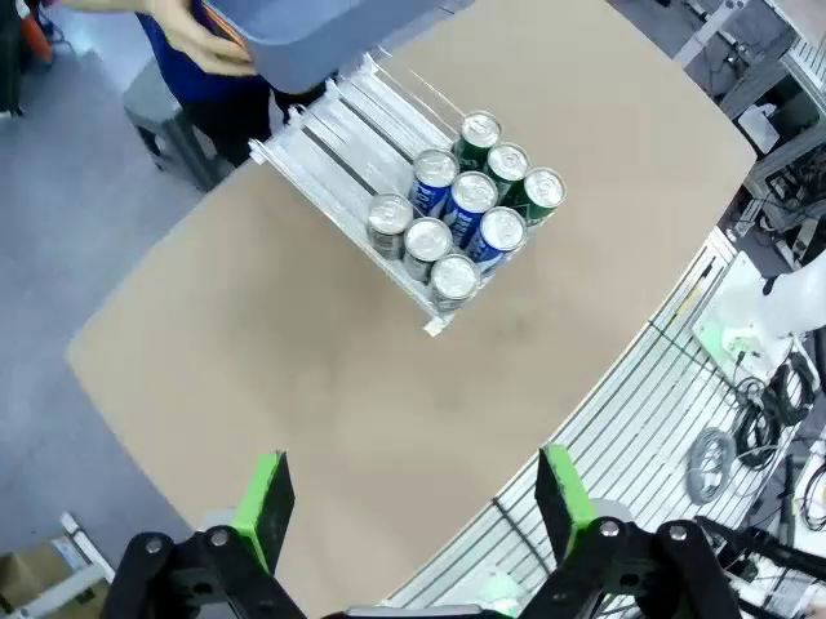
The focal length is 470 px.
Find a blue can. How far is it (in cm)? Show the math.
Position in the image: (436, 167)
Opposite edges: (414, 176), (449, 188)
Size in pixels = √((449 − 414)² + (188 − 176)²) = 37 px
Physical size ≈ 4.2 cm
Distance from the camera = focal length × physical size ÷ size in pixels = 470 × 4.2 ÷ 37 = 53.4 cm
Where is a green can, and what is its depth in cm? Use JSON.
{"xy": [480, 132], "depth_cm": 52.5}
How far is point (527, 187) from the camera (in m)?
0.518
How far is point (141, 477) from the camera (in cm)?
135.8
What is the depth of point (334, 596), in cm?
56.3
